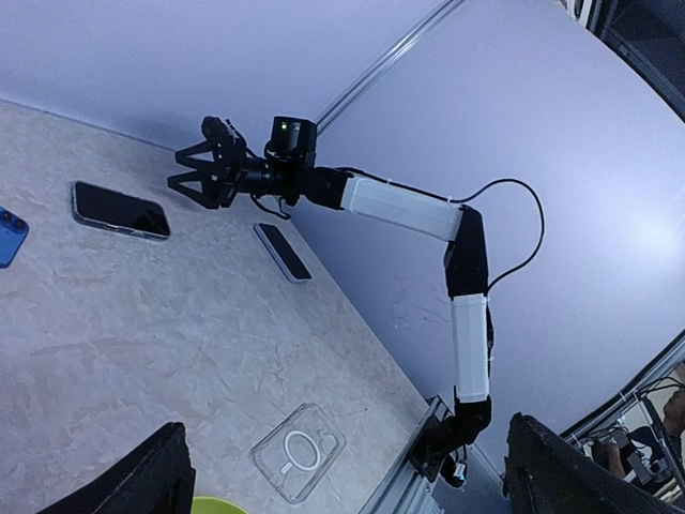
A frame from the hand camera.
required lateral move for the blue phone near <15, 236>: left
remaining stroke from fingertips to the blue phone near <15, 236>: 20.0 cm
